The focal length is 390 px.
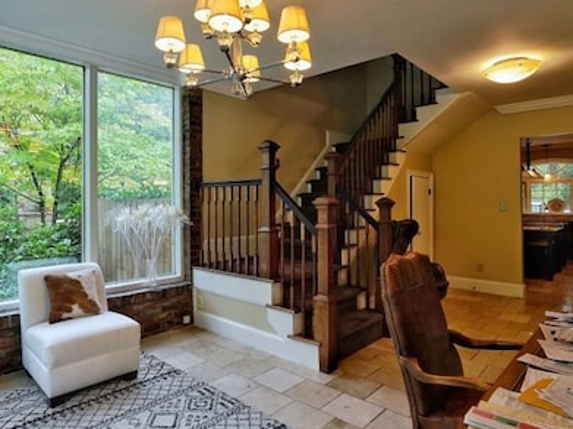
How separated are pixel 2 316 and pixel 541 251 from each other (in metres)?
7.93

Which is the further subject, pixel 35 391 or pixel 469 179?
pixel 469 179

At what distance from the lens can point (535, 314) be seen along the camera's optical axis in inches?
204

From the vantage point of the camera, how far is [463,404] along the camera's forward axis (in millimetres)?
1919

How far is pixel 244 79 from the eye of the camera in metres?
2.36

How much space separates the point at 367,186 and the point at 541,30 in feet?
9.02

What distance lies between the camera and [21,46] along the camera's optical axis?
3.13 m

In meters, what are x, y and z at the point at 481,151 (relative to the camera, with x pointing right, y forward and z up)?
(2.91, 6.25, 0.97)

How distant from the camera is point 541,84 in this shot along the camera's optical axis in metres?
4.89

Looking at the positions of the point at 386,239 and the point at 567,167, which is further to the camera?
the point at 567,167

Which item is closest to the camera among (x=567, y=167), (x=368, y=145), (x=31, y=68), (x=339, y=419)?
(x=339, y=419)

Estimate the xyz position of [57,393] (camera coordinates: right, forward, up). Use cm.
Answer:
(-156, 258, -121)

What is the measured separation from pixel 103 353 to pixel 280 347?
1.49 m

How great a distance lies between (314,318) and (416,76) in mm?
4874

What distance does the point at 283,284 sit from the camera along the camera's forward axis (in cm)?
379

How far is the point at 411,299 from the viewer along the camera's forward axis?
1.94m

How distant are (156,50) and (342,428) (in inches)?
135

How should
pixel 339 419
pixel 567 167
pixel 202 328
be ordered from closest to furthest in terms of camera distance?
pixel 339 419 < pixel 202 328 < pixel 567 167

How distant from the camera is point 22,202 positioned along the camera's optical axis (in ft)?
10.6

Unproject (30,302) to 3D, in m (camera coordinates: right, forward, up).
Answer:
(-1.99, 2.88, -0.68)

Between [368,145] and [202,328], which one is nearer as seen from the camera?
[202,328]

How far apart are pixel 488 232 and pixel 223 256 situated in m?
4.17

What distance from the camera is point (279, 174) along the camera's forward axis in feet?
18.9
